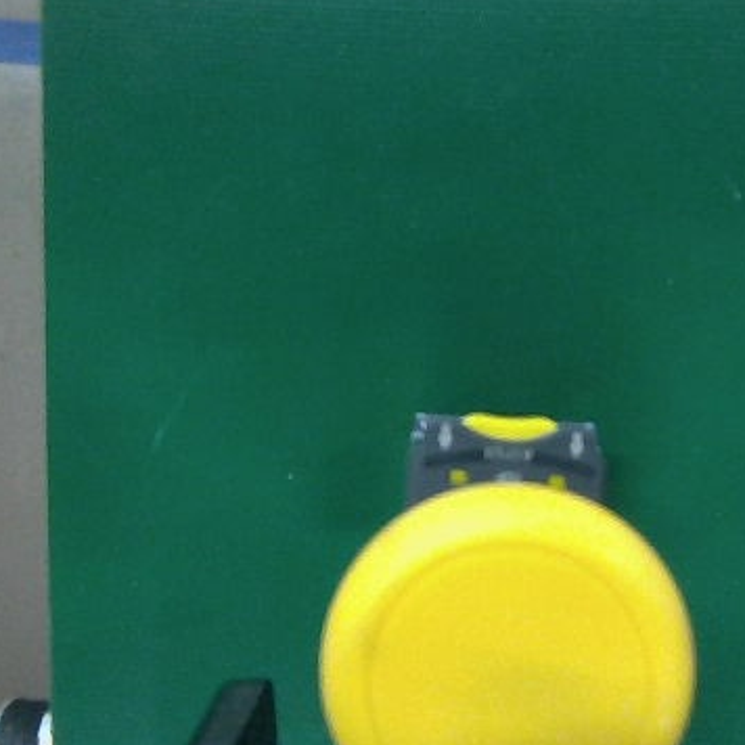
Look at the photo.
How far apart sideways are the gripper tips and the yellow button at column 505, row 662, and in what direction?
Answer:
1.0 cm left
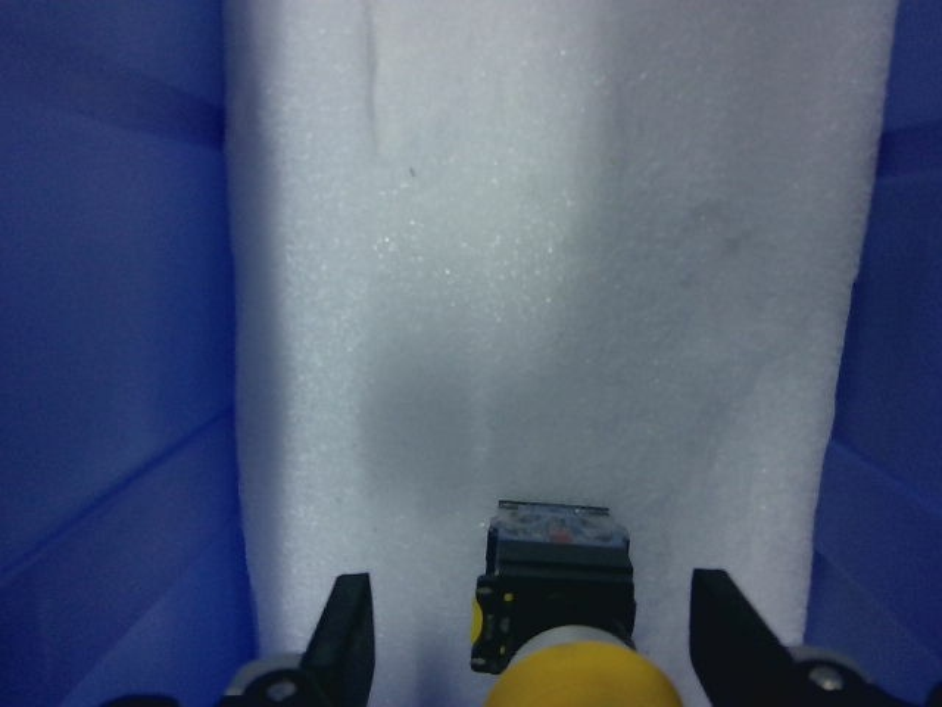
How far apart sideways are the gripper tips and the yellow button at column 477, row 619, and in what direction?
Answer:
1.2 cm left
